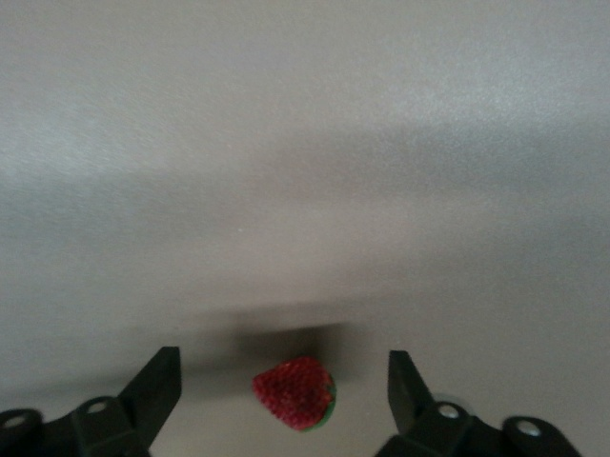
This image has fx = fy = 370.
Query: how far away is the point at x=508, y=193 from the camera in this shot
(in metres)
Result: 0.17
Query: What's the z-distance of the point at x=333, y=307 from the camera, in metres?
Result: 0.18
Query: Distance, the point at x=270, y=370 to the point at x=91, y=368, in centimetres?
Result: 9
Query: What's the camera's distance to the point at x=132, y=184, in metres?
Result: 0.16
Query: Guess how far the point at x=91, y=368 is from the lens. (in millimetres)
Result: 175
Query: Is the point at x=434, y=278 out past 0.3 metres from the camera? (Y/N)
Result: N.
